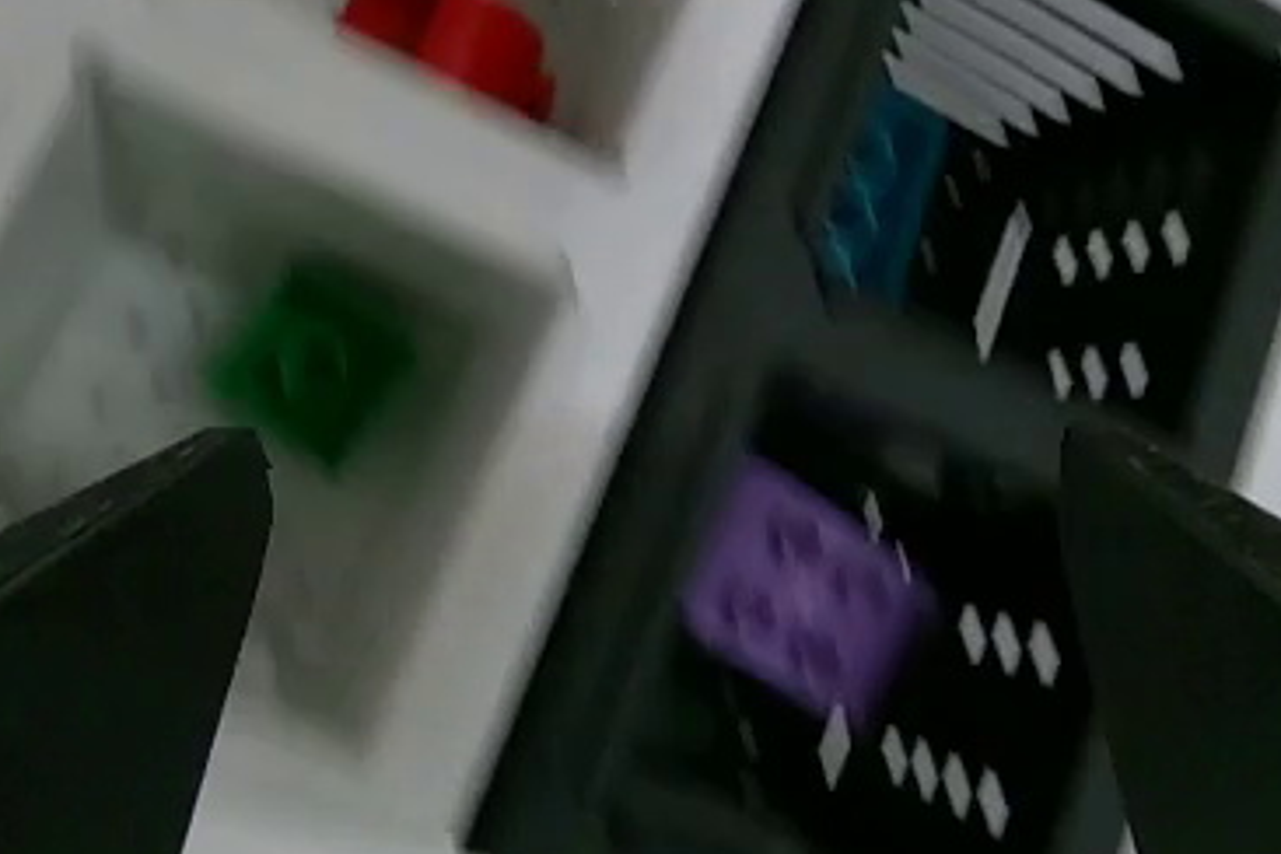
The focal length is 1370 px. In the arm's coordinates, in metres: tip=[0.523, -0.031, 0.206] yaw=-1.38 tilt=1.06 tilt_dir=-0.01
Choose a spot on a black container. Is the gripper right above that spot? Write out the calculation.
Black container: at (862, 348)
Going straight down, the gripper lands at: (536, 466)
Error right in the image ≈ 0.053 m
Error up in the image ≈ 0.019 m
Image right, in the arm's axes = (cos(yaw), sin(yaw)) = (cos(-1.38), sin(-1.38)) = (0.190, -0.982)
Image up, in the arm's axes = (-sin(yaw), cos(yaw)) = (0.982, 0.190)
Move = error right * image right + error up * image up = 0.053 * (0.190, -0.982) + 0.019 * (0.982, 0.190) = (0.029, -0.048) m
Goal = tip + move = (0.523, -0.031) + (0.029, -0.048) = (0.552, -0.079) m
Distance to move = sqrt(0.029^2 + (-0.048)^2) = 0.056 m
Lined up (within 0.02 m)? 0.056 >= 0.02, so no
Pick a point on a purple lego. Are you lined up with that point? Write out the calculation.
Purple lego: at (810, 603)
Going straight down, the gripper lands at: (536, 466)
Error right in the image ≈ 0.064 m
Error up in the image ≈ -0.024 m
Image right, in the arm's axes = (cos(yaw), sin(yaw)) = (cos(-1.38), sin(-1.38)) = (0.190, -0.982)
Image up, in the arm's axes = (-sin(yaw), cos(yaw)) = (0.982, 0.190)
Move = error right * image right + error up * image up = 0.064 * (0.190, -0.982) + (-0.024) * (0.982, 0.190) = (-0.011, -0.067) m
Goal = tip + move = (0.523, -0.031) + (-0.011, -0.067) = (0.512, -0.098) m
Distance to move = sqrt((-0.011)^2 + (-0.067)^2) = 0.068 m
Lined up (within 0.02 m)? 0.068 >= 0.02, so no
